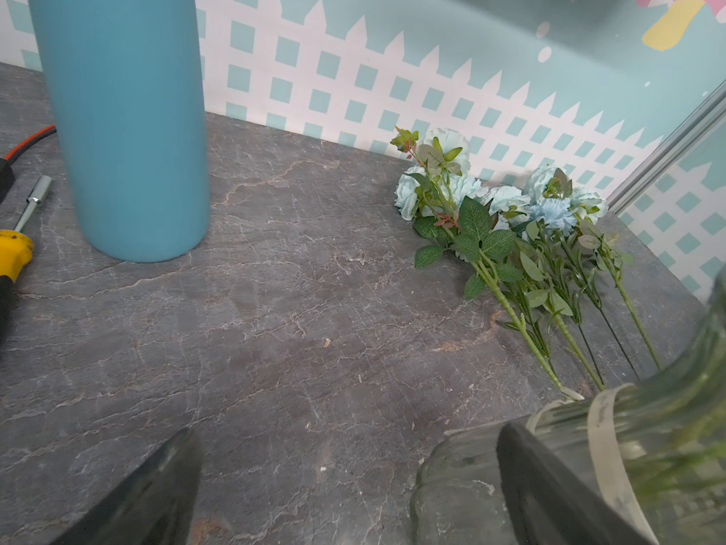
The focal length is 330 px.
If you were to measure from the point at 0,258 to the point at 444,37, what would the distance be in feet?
1.801

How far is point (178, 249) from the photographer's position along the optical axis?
0.272m

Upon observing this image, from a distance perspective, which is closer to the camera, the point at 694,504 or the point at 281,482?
the point at 694,504

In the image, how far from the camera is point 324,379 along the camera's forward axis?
0.265 m

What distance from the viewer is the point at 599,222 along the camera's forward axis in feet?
2.319

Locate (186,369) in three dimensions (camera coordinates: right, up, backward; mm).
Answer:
(-126, -64, -230)

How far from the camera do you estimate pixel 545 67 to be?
1.785 ft

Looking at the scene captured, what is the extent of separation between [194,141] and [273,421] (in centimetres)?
19.6

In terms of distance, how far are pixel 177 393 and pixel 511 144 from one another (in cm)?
66.3

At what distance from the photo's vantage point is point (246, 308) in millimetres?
277

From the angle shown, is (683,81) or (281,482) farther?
(683,81)

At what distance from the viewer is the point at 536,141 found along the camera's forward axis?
646 millimetres

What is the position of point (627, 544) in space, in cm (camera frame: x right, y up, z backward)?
(4.6, -4.4, -6.1)

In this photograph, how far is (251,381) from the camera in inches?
9.54

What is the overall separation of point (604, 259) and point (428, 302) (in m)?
0.328

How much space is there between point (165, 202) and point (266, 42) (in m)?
0.314

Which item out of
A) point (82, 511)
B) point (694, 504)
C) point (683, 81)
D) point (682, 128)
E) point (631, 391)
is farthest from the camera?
point (682, 128)

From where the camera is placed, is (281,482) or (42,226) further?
(42,226)

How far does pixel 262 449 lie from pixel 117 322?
5.35 inches

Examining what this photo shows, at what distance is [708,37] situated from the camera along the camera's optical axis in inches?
22.42

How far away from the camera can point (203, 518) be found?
0.186 meters

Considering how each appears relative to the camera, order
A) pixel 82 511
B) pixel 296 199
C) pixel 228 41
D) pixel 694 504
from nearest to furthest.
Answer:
1. pixel 694 504
2. pixel 82 511
3. pixel 296 199
4. pixel 228 41

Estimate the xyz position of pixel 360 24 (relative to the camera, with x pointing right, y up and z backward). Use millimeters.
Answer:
(-4, 320, -441)
